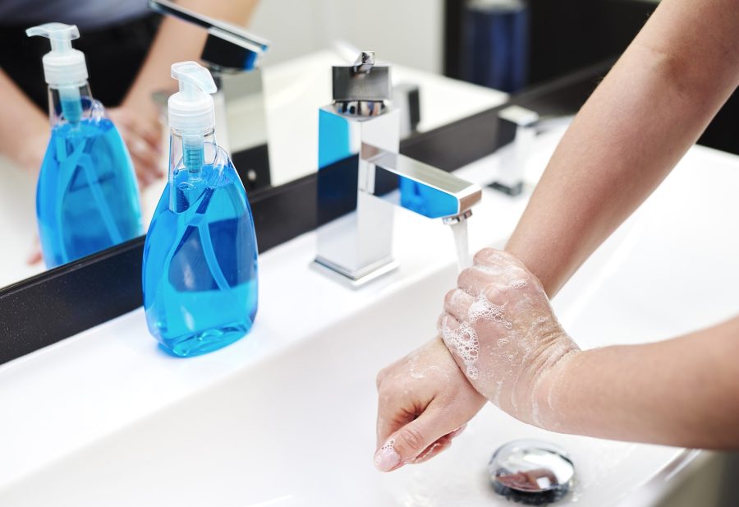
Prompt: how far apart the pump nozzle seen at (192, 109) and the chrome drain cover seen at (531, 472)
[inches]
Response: Around 13.7 inches

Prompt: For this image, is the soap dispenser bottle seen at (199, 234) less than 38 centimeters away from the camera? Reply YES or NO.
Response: NO

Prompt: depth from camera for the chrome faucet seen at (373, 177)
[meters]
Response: Around 0.889 meters

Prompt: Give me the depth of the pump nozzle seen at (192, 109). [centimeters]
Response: Around 76.7 centimeters

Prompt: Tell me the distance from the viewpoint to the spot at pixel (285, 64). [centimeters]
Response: Around 99.5 centimeters

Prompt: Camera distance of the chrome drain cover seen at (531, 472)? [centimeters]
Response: Around 85.9 centimeters

